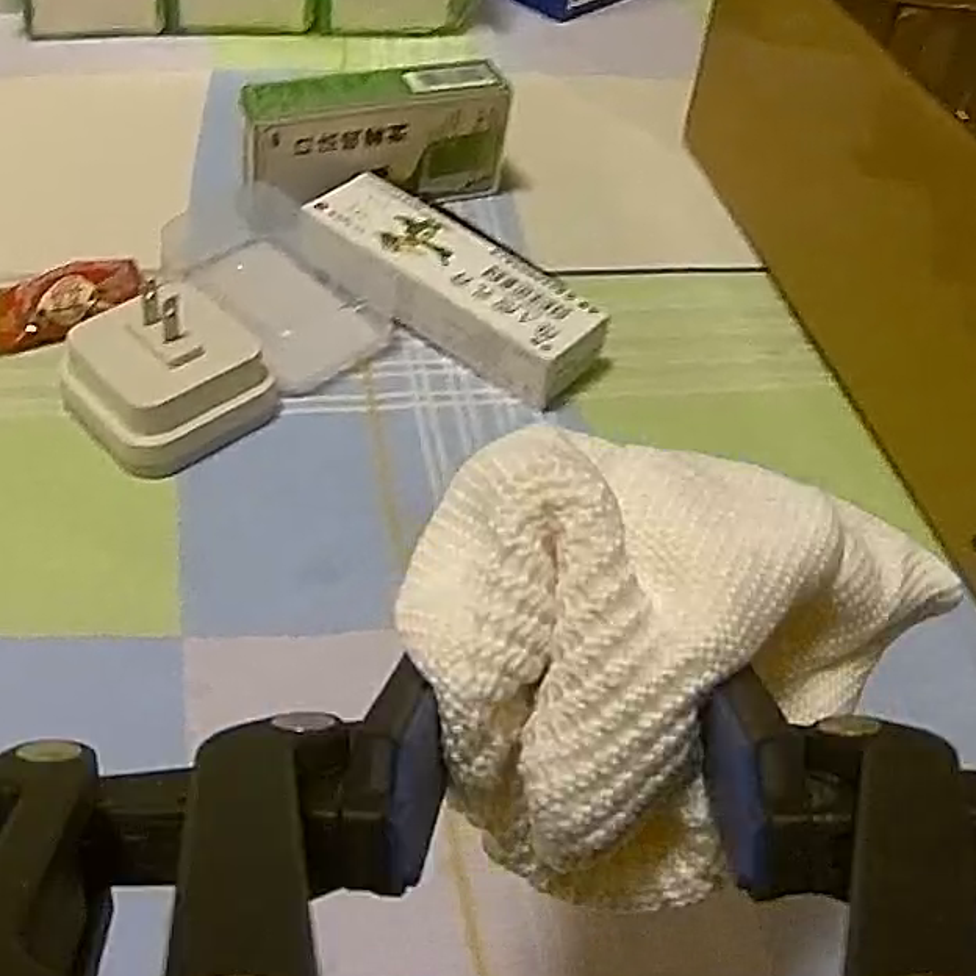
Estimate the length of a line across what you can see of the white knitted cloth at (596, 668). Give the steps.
Actual size ≈ 6.2 cm
Edges: (470, 820), (764, 470)
Size in the image = √((764 − 470)² + (820 − 470)²) = 457 px
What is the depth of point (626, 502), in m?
0.149
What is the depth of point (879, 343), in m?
0.443
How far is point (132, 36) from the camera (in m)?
0.596
